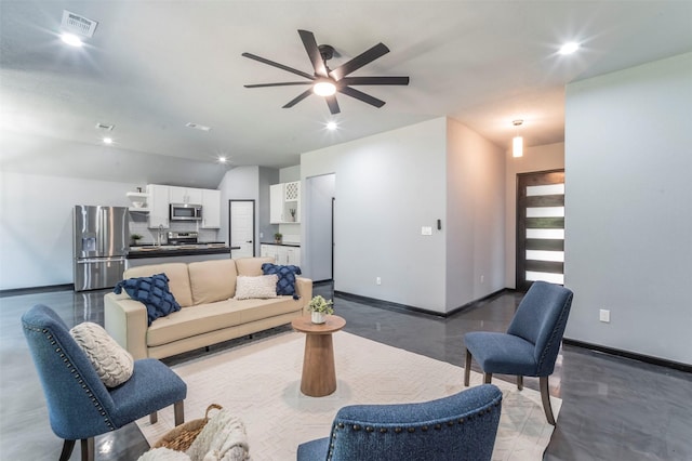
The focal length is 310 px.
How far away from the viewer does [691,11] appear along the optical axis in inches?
89.9

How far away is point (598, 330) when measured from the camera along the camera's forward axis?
3.37 metres

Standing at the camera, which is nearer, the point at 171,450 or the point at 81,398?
the point at 171,450

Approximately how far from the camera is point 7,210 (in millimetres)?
5977

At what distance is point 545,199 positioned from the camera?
589 centimetres

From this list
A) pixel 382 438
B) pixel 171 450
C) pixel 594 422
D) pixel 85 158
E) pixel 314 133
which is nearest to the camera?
pixel 382 438

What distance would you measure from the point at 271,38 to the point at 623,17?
274 cm

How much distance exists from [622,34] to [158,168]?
818cm

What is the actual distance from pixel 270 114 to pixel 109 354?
3.54 m

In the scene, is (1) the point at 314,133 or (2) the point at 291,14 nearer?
(2) the point at 291,14

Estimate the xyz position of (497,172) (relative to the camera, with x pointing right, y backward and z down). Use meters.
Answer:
(2.93, -5.98, -1.11)

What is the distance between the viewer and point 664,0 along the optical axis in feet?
7.11

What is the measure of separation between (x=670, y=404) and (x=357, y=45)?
12.5 ft

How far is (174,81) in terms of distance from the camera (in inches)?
134

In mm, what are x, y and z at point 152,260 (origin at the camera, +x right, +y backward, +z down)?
(-2899, -4660, 447)

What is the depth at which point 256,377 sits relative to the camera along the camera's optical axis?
8.93 ft

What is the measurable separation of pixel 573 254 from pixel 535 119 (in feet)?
7.19

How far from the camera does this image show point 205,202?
26.7 feet

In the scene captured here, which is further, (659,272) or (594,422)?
(659,272)

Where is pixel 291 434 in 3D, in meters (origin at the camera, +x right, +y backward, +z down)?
(-0.35, -2.00, 1.32)

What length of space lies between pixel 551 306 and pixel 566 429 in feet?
2.66

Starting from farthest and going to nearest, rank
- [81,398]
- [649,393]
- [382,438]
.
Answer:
[649,393], [81,398], [382,438]

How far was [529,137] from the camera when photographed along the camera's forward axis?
5461 mm
